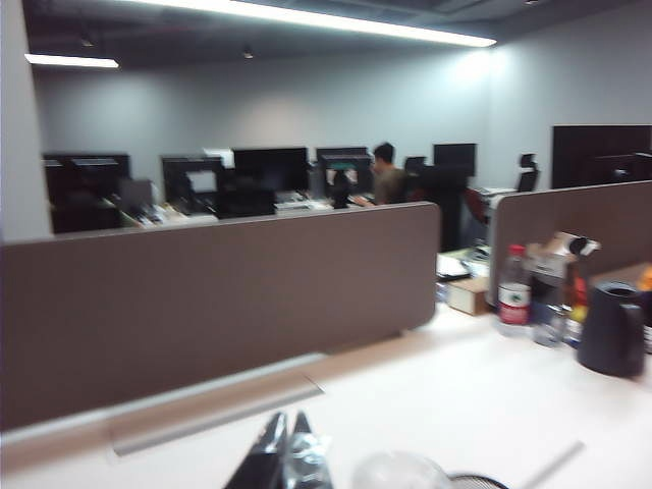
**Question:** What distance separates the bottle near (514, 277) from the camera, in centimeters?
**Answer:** about 117.9 cm

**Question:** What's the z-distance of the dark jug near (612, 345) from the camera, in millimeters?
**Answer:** about 954 mm

